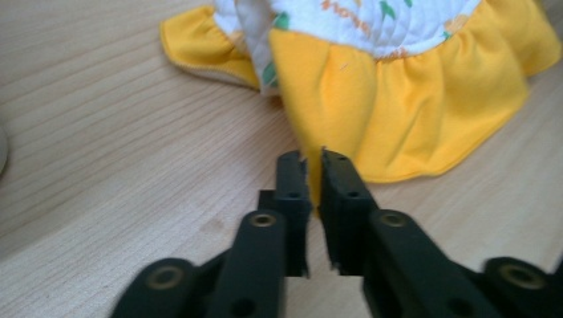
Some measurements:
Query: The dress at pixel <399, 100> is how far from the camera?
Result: 6.6 in.
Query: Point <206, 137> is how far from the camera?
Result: 6.2 in.
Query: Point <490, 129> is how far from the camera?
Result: 7.5 in.
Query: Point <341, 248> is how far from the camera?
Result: 3.1 in.
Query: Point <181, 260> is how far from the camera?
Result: 2.5 in.
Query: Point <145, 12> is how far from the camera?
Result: 7.3 in.
